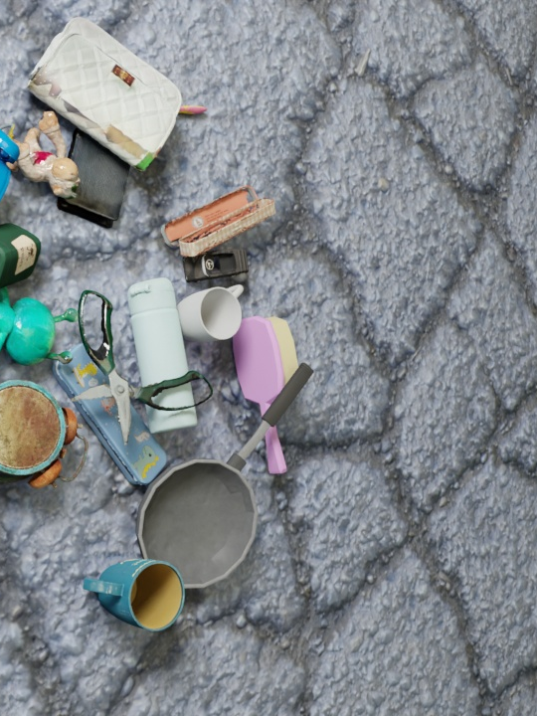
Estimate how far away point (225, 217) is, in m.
1.303
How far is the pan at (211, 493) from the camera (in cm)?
125.2
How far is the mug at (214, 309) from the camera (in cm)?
127.2
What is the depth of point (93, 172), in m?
1.218
